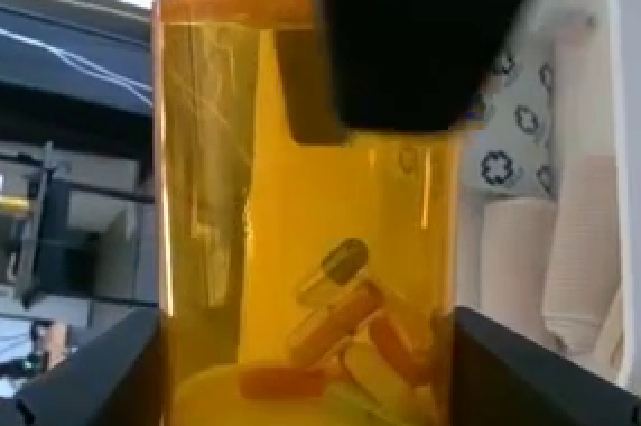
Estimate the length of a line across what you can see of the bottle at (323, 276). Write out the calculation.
Physical size ~ 3.7 cm
Endpoints: (162, 276), (451, 276)
Apparent size = 451 - 162 = 289 px
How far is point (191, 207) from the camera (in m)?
0.09
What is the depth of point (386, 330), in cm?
8.6
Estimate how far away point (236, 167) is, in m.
0.08
